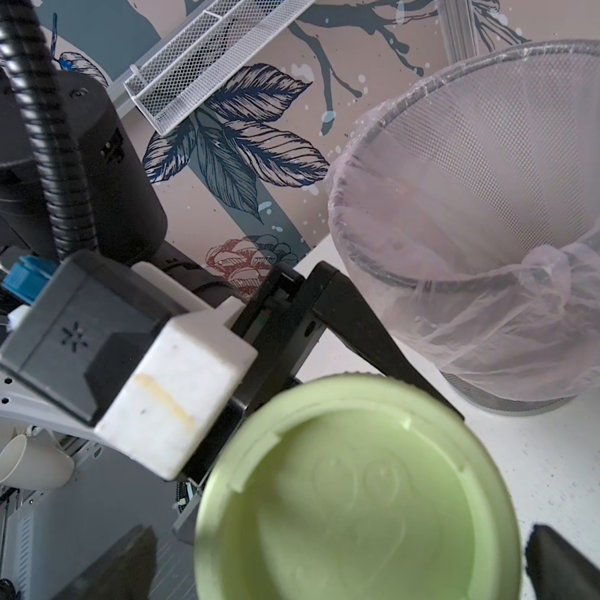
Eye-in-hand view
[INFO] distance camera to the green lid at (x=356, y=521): 99 millimeters
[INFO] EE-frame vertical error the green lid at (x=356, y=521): Up by 2 millimeters
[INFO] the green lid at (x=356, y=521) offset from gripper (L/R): Right by 4 millimeters
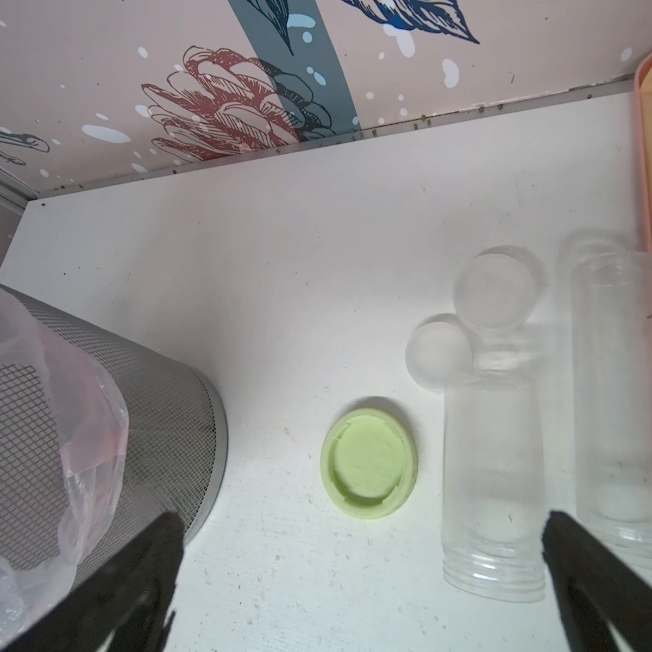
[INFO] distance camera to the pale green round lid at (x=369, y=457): 304 millimeters
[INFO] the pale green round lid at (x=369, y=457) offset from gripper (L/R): Right by 6 millimeters
